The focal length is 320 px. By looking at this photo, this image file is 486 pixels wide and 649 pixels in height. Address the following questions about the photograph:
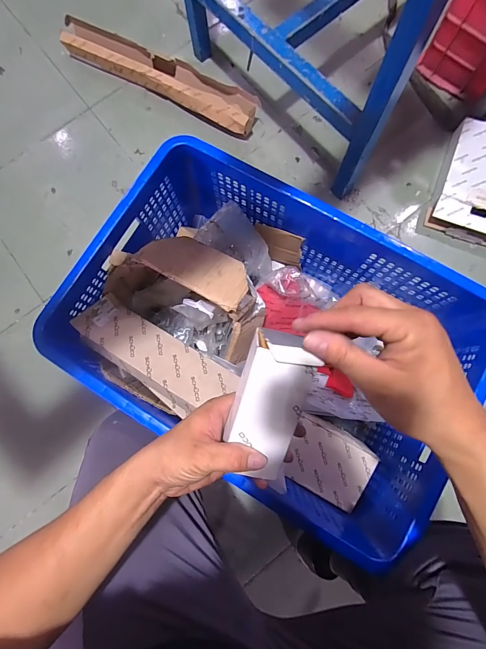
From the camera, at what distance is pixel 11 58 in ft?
3.10

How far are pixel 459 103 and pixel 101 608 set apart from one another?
4.231ft

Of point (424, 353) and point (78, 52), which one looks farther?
point (78, 52)

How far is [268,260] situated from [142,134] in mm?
577

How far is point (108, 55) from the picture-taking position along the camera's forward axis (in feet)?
2.84

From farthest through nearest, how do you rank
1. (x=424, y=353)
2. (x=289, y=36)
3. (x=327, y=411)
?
(x=289, y=36) > (x=327, y=411) > (x=424, y=353)

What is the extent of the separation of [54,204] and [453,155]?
1041 mm

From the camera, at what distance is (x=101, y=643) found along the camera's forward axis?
13.43 inches

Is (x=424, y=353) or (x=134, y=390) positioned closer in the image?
(x=424, y=353)

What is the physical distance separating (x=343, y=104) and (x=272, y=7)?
0.62 meters

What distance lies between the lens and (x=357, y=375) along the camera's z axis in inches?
9.15

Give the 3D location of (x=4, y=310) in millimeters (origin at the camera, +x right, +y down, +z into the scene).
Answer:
(-621, -36, 826)

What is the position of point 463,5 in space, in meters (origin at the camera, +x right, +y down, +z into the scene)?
(0.510, -0.735, 0.733)

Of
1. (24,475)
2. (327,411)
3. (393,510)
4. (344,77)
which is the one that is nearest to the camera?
(393,510)

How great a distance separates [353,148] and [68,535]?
793 mm

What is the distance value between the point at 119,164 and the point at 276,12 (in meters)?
0.69

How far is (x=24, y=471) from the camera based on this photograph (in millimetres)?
753

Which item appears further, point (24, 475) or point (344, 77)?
point (344, 77)

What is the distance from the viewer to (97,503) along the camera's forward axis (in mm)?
309

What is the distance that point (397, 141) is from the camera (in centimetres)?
86.9

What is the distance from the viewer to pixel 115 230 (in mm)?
505

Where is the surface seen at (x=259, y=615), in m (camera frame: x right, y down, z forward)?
(0.021, 0.368, 0.402)

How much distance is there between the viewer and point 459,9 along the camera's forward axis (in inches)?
29.21
